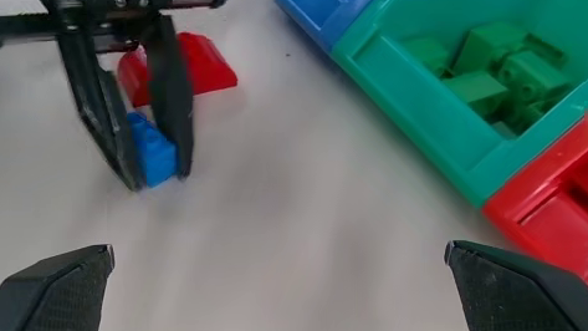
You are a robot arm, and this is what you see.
the small blue block near column 157, row 151 span (m) = 0.03
closer: the red block near column 211, row 74 or the small blue block near column 157, row 151 = small blue block
Distance (the green block near column 477, row 88, the red block near column 211, row 74) (m) = 0.14
